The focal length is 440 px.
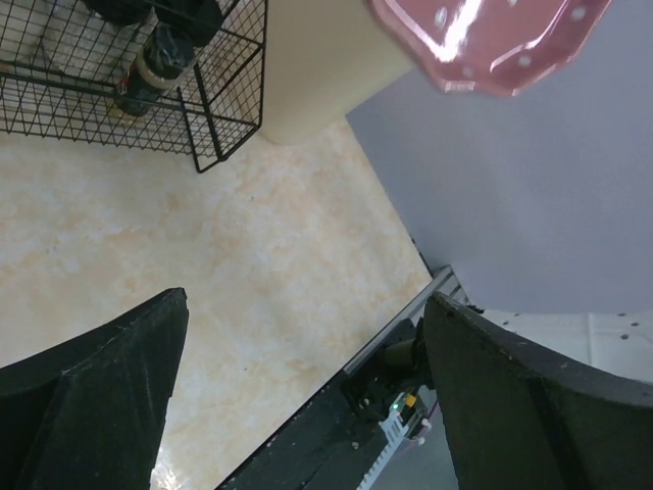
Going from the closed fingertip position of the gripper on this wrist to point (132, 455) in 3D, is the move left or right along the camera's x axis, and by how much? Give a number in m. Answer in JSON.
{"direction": "left", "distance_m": 0.037}

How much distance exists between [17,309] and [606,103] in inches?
30.70

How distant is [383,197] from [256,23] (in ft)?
1.373

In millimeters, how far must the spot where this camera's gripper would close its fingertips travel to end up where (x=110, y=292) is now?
319

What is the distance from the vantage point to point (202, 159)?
0.537 meters

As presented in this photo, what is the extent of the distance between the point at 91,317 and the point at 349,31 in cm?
39.4

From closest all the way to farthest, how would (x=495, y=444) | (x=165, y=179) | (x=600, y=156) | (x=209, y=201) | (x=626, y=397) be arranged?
(x=626, y=397), (x=495, y=444), (x=165, y=179), (x=209, y=201), (x=600, y=156)

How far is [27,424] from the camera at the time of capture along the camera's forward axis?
0.063 metres

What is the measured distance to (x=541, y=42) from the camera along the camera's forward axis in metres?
0.255

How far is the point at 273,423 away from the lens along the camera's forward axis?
1.557ft

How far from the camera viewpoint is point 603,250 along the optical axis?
729 millimetres

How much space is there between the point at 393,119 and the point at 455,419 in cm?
78.4

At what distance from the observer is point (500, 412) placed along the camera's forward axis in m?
0.092

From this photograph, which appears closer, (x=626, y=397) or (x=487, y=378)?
(x=626, y=397)

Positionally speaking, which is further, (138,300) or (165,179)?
(165,179)

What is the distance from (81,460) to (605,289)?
32.98 inches

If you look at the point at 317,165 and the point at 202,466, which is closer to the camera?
the point at 202,466

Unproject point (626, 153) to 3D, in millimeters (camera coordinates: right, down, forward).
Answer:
(442, -135, 671)

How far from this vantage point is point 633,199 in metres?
0.685

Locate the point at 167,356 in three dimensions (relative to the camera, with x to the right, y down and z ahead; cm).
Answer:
(-4.7, 3.3, 12.6)

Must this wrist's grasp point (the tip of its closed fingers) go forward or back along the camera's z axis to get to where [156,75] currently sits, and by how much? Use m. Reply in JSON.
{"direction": "forward", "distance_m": 0.236}

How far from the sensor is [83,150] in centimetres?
43.0

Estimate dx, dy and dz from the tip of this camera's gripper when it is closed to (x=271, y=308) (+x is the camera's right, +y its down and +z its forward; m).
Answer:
(-0.058, 0.058, 0.381)

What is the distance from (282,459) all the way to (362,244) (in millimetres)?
350

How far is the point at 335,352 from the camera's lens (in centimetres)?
57.8

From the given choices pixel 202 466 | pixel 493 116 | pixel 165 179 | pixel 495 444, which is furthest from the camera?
pixel 493 116

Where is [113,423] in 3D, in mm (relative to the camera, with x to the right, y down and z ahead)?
(-46, 38, 92)
